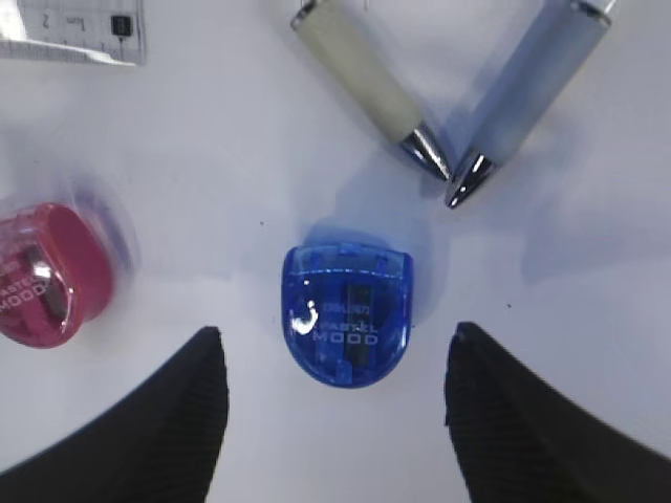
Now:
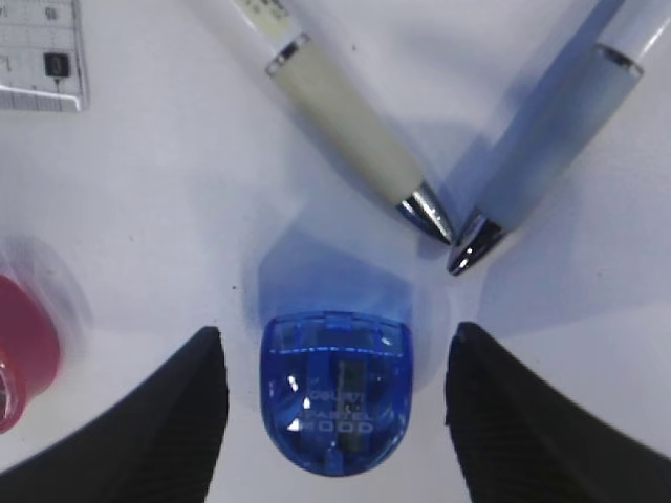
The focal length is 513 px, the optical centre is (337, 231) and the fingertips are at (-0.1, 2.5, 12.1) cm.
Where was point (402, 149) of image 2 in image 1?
[404, 91]
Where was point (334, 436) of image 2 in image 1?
[344, 347]
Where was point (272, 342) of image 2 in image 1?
[292, 264]
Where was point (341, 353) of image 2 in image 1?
[351, 275]
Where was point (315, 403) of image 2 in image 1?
[327, 316]
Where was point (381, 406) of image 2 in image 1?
[385, 325]
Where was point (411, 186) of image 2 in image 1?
[412, 123]
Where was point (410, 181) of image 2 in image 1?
[411, 119]
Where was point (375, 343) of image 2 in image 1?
[381, 266]
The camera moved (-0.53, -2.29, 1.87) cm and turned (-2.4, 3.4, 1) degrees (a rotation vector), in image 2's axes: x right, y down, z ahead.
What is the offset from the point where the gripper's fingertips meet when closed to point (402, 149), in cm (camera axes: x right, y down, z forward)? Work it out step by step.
Match in image 1: (404, 91)
Lens distortion: small
Corrected for the turn = (404, 91) rotated by (2.4, -3.4, -1) degrees = (371, 68)
Disparity in y = 68 - 149 = -81 px
Pixels from centre = 68 - 231 = -163 px
Depth = (focal length × move down - pixels from centre × move ahead) / disparity = (513 × (-2.29) - (-163) × 1.87) / (-81) = (-1174.77 - (-304.81)) / (-81) = -869.96 / (-81) = 10.7 cm
Right of the camera = (x - centre x) × depth / focal length = (402 - 337) × 10.7 / 513 = 1.4 cm
Down from the camera = (y - centre y) × depth / focal length = (149 - 231) × 10.7 / 513 = -1.7 cm
Offset = (right, down, depth) - fingertips = (1.4, -1.7, 10.7) - (-0.1, 2.5, 12.1) = (1.5, -4.2, -1.4) cm
Between the fingers? no
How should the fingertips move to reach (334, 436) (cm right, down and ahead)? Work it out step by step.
Match in image 1: (344, 347)
Lens distortion: small
Corrected for the turn = (344, 347) rotated by (2.4, -3.4, -1) degrees = (315, 325)
Disparity in y = 325 - 436 = -111 px
Pixels from centre = 325 - 231 = 94 px
Depth = (focal length × move down - pixels from centre × move ahead) / disparity = (513 × (-2.29) - 94 × 1.87) / (-111) = (-1174.77 - 175.78) / (-111) = -1350.55 / (-111) = 12.2 cm
Right of the camera = (x - centre x) × depth / focal length = (334 - 337) × 12.2 / 513 = -0.1 cm
Down from the camera = (y - centre y) × depth / focal length = (436 - 231) × 12.2 / 513 = 4.9 cm
Offset = (right, down, depth) - fingertips = (-0.1, 4.9, 12.2) - (-0.1, 2.5, 12.1) = (0.0, 2.4, 0.1) cm
Between the fingers? no
